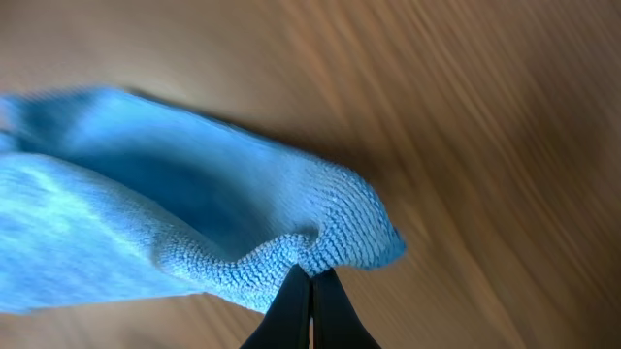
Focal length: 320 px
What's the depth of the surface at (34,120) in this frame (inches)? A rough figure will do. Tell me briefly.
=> It's 8 in away.
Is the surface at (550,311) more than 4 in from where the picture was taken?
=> yes
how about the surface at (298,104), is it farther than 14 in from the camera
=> no
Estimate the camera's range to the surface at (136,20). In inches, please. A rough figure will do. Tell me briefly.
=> 8 in.
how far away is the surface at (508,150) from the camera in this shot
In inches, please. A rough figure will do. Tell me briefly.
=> 9 in, roughly.
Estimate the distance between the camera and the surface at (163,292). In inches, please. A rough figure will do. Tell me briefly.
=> It's about 9 in away.
